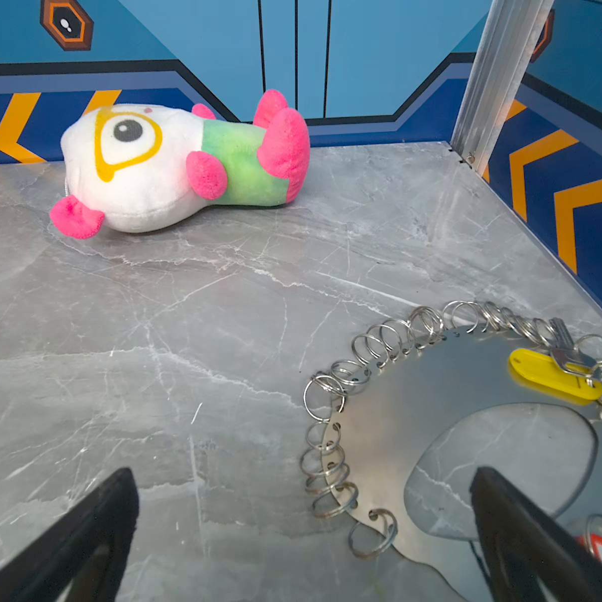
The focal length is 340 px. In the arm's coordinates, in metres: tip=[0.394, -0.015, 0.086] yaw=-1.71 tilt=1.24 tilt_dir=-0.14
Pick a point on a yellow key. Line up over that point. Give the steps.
Yellow key: pixel (534, 364)
Spot straight below the gripper: (298, 542)
Offset right in the image ≈ 0.143 m
Offset up in the image ≈ 0.082 m
Image right, in the arm's axes = (cos(yaw), sin(yaw)) = (cos(-1.71), sin(-1.71)) = (-0.139, -0.990)
Image up, in the arm's axes = (-sin(yaw), cos(yaw)) = (0.990, -0.139)
Move = offset right × image right + offset up × image up = 0.143 × (-0.139, -0.990) + 0.082 × (0.990, -0.139) = (0.061, -0.153) m
Target = tip + move = (0.394, -0.015) + (0.061, -0.153) = (0.455, -0.168) m
Length of the move = √(0.061² + (-0.153)²) = 0.165 m
Lined up before the move (within 0.02 m)? 0.165 ≥ 0.02, so no
